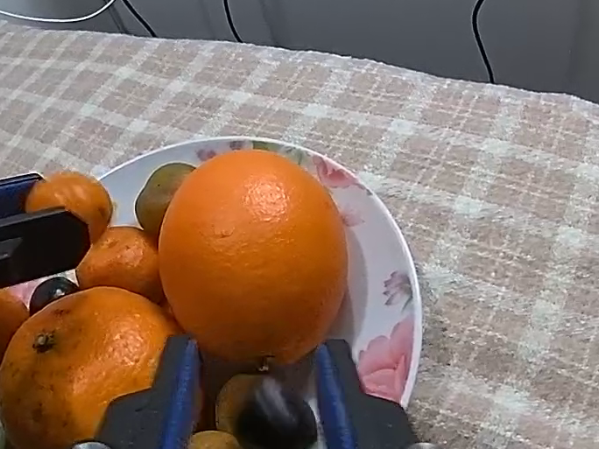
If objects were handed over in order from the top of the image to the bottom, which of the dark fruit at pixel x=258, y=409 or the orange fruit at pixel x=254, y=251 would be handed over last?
The dark fruit.
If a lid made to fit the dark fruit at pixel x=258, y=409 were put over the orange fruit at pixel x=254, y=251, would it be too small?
Yes.
